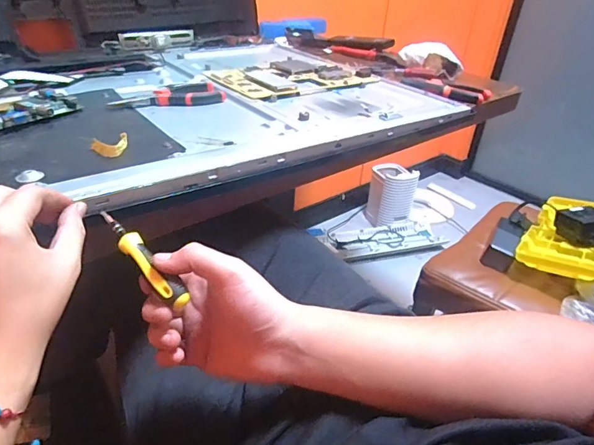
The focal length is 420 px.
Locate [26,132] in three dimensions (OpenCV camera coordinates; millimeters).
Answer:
(-312, -104, 477)

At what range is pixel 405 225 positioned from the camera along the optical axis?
5.216 ft

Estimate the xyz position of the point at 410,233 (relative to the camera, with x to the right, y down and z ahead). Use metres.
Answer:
(0.425, 0.043, 1.570)

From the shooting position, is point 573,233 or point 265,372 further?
point 573,233

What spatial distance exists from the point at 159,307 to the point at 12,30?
0.715m

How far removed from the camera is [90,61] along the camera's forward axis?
2.225ft

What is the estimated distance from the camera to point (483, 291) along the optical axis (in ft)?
2.507

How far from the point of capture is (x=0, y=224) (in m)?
0.256

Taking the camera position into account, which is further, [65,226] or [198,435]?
[198,435]

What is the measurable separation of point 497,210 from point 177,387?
83.6 cm

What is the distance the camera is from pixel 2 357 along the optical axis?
252 mm

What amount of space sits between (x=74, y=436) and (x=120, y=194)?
0.475 meters

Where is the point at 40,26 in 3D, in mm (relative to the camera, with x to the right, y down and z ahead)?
(-478, -365, 770)

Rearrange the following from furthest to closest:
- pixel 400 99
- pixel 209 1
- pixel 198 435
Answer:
pixel 209 1 > pixel 400 99 > pixel 198 435

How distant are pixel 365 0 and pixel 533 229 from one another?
1.020m

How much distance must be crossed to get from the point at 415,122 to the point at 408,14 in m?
1.855

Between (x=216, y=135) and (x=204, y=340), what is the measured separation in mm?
260

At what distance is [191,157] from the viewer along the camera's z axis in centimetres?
44.0

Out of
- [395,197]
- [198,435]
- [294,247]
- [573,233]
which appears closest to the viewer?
[198,435]

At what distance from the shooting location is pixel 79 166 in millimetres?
413

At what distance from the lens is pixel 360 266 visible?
144.7cm

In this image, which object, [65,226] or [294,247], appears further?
[294,247]

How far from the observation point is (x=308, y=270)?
495 millimetres
